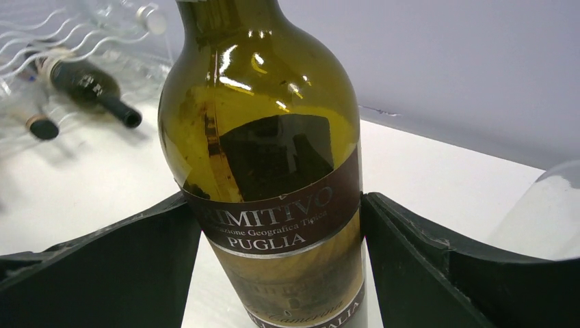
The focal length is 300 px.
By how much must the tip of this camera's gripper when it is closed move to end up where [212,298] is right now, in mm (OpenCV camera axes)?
(-70, 112, 132)

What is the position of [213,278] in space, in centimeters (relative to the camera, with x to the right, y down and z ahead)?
(-7.4, 11.7, 29.6)

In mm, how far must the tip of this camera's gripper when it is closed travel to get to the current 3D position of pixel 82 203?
328

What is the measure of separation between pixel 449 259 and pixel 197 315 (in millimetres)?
258

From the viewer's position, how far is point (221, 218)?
9.6 cm

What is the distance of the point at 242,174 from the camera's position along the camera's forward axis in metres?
0.088

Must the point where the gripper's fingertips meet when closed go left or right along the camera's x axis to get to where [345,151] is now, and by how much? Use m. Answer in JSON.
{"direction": "right", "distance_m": 0.022}

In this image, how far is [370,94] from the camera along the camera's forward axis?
525 mm

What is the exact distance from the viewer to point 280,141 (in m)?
0.085

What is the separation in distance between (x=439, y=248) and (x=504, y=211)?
388 millimetres

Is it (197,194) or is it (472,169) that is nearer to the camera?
(197,194)

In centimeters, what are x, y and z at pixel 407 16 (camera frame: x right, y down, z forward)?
(17.4, -21.2, 42.4)

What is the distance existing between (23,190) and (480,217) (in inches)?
22.87

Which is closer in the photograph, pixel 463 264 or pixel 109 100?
pixel 463 264

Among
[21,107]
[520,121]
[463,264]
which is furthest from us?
[520,121]

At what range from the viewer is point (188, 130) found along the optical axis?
88 mm

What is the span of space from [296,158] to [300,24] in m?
0.472

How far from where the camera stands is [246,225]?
0.095m

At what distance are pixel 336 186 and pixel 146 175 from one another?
0.366 m

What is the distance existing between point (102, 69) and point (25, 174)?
0.646ft

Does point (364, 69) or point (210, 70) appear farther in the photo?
point (364, 69)

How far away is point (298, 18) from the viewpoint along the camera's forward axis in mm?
492

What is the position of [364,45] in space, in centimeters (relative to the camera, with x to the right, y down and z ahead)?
(12.5, -19.0, 47.5)

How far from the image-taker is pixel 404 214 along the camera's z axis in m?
0.112

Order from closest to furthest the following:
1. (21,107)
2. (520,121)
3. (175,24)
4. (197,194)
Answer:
(197,194)
(21,107)
(520,121)
(175,24)

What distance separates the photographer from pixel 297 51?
8.9 cm

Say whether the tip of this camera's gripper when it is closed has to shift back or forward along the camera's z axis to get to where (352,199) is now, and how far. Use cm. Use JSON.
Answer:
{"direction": "back", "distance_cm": 4.1}
